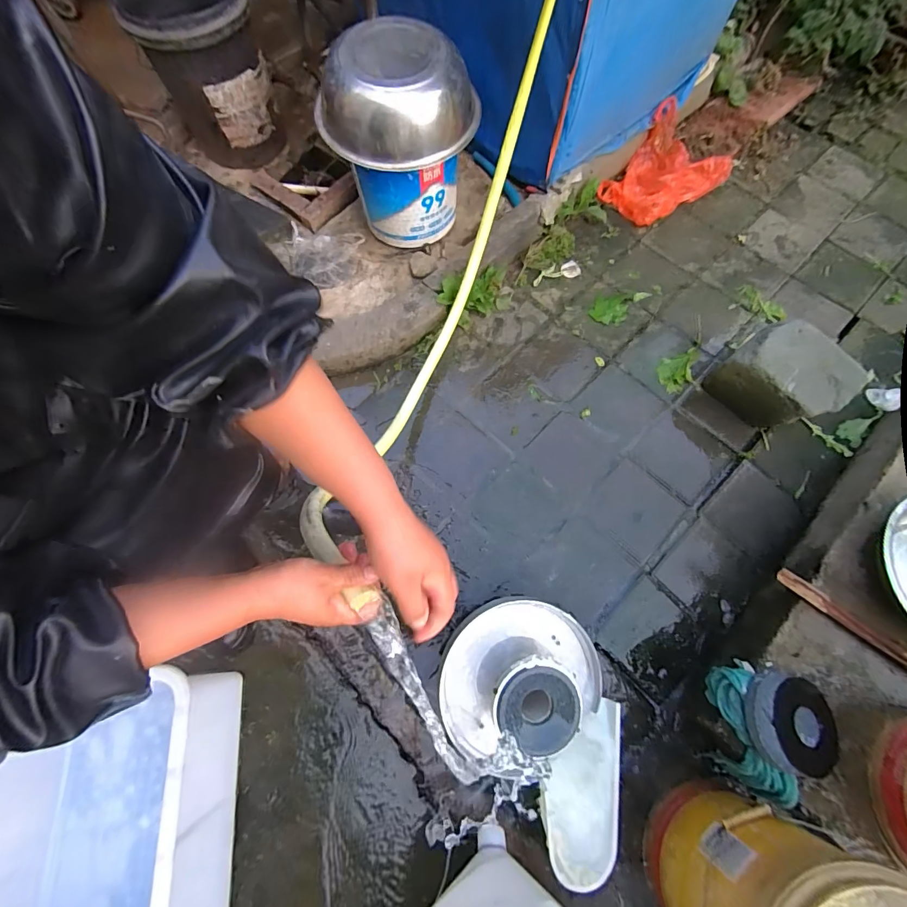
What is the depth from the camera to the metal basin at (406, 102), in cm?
83.2
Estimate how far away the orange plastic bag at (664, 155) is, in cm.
117.5
